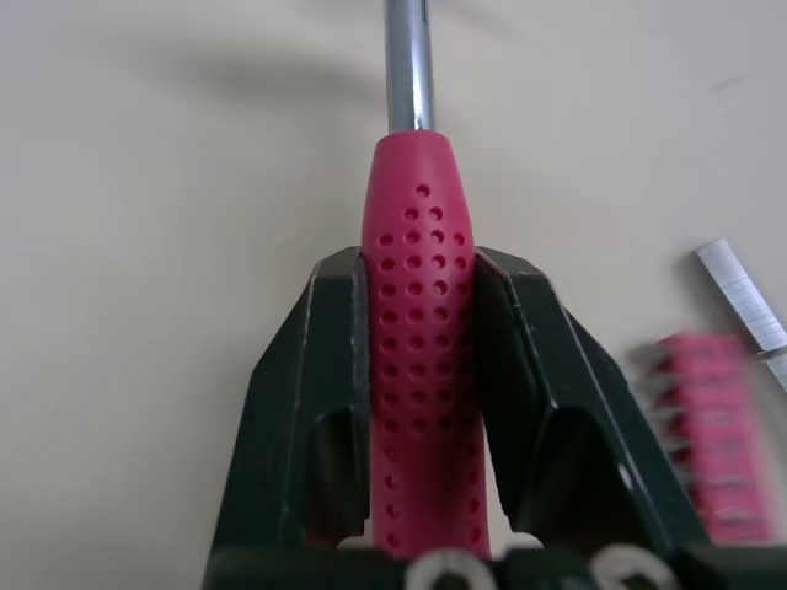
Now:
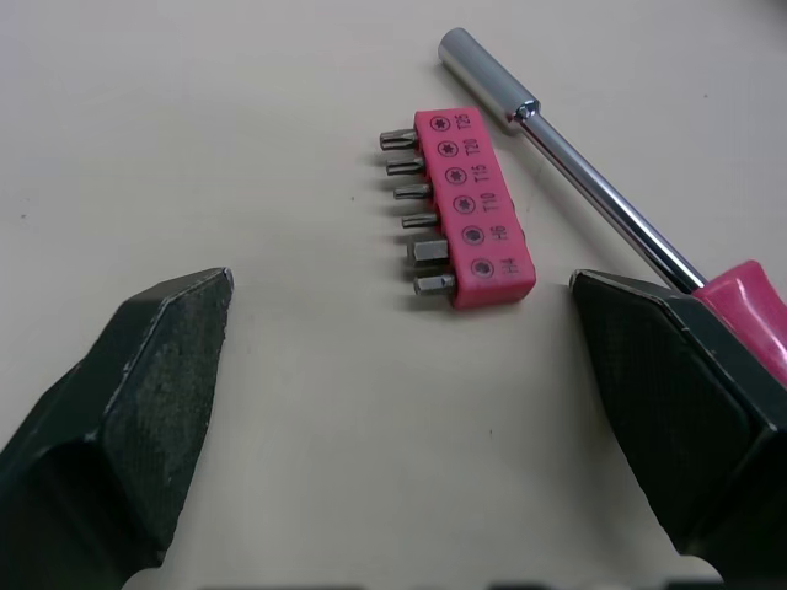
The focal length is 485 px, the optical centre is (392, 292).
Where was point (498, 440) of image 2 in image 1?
out of view
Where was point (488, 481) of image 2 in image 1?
out of view
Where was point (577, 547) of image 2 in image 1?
out of view
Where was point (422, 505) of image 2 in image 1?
out of view
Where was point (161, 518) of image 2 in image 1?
on the gripper
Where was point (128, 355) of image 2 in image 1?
on the gripper
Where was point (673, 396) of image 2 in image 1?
on the gripper
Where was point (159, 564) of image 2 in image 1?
on the gripper
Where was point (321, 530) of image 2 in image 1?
out of view
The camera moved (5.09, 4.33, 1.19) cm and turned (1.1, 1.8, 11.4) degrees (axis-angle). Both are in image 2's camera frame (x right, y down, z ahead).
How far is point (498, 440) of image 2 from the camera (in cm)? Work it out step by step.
In image 1: out of view, so can't triangulate
Depth by eye ≈ 9.3 cm
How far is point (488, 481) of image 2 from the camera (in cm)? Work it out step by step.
In image 1: out of view, so can't triangulate
Depth by eye ≈ 8.9 cm
